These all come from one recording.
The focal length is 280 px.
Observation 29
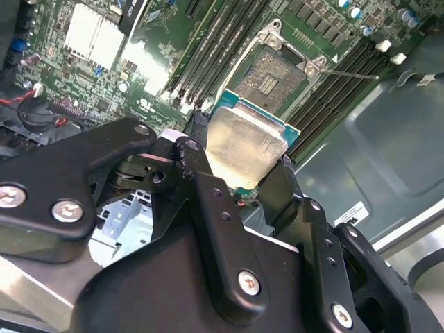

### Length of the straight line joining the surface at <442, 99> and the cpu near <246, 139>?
6.8 inches

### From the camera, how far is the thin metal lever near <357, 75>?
10.2 inches

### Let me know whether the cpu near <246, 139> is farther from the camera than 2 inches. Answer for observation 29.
yes

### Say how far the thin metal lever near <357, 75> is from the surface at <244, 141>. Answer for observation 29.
7.2 inches

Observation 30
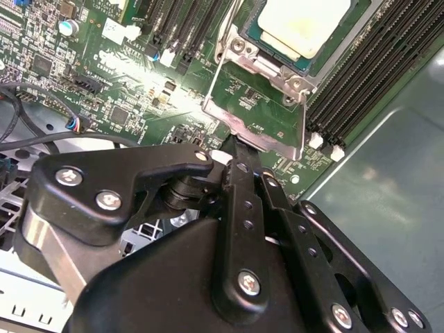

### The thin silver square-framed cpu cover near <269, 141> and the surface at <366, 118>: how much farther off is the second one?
1.0 inches

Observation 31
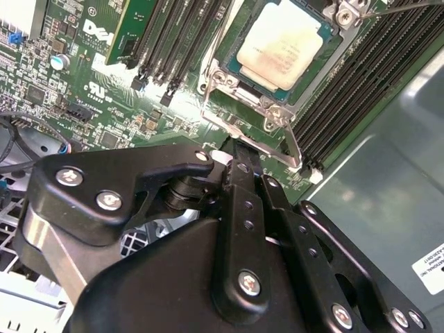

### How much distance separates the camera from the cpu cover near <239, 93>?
7.4 inches

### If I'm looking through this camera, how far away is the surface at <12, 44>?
7.0 inches

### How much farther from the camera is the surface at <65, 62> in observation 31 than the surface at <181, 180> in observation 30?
2.8 inches

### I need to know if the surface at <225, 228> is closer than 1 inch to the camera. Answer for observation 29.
no

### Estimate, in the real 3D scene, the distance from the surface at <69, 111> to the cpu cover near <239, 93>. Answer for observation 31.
4.7 inches

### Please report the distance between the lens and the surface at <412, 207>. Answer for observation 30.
9.3 inches

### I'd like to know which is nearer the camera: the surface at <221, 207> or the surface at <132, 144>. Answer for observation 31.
the surface at <221, 207>

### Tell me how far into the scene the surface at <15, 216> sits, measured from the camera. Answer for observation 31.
8.6 inches

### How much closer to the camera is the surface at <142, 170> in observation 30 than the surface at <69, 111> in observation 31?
4.1 inches

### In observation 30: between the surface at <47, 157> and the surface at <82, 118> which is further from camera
the surface at <82, 118>

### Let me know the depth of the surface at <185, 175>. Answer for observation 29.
3.7 inches

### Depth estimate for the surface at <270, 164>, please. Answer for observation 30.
8.8 inches

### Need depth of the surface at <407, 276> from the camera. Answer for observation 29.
13.3 inches

